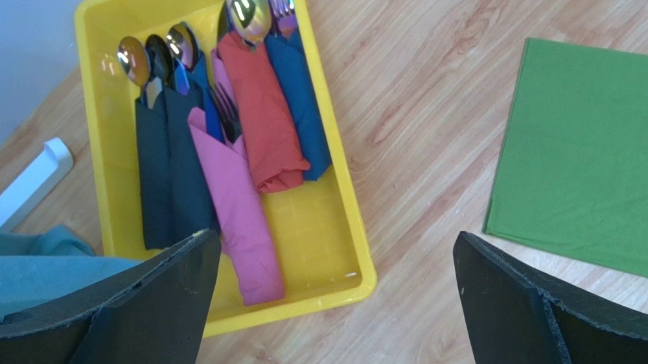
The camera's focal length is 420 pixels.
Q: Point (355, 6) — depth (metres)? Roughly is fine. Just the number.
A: 0.46
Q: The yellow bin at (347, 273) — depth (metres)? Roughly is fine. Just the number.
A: 0.41
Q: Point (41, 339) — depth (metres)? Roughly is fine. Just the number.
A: 0.06
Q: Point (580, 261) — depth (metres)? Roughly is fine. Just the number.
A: 0.37
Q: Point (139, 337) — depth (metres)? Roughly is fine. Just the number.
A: 0.09
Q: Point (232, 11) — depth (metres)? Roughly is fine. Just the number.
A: 0.46
